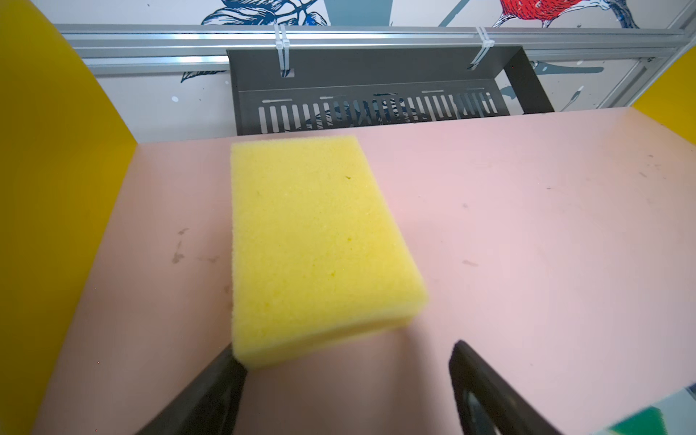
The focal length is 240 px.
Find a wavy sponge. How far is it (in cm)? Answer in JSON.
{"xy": [327, 280], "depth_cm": 9.2}
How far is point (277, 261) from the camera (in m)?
0.094
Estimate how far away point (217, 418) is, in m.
0.078
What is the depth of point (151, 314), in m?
0.106
